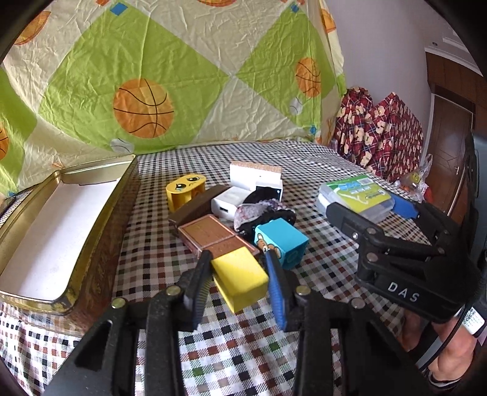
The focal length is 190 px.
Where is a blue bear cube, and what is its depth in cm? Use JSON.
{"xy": [282, 242], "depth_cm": 14.7}
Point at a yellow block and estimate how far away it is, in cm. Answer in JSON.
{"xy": [240, 279], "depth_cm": 9.6}
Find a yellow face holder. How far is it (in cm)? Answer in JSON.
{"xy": [185, 190], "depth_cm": 21.4}
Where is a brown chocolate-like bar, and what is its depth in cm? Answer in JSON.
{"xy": [212, 236], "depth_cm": 16.8}
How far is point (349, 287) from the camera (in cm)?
13.9
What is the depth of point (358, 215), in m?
0.113
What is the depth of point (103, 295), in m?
0.105
